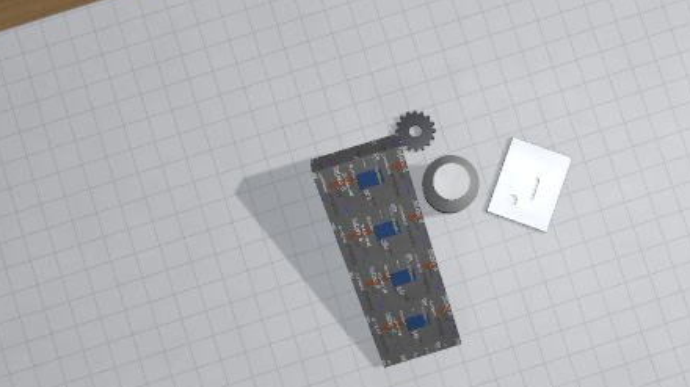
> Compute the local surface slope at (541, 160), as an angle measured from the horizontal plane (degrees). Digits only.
0
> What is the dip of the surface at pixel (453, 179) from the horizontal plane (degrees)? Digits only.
0
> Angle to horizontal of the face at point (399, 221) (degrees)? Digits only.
35
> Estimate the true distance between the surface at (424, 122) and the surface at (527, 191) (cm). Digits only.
11.6
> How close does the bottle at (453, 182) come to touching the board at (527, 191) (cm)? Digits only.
1.6
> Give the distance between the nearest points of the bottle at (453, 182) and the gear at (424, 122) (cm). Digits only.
1.8
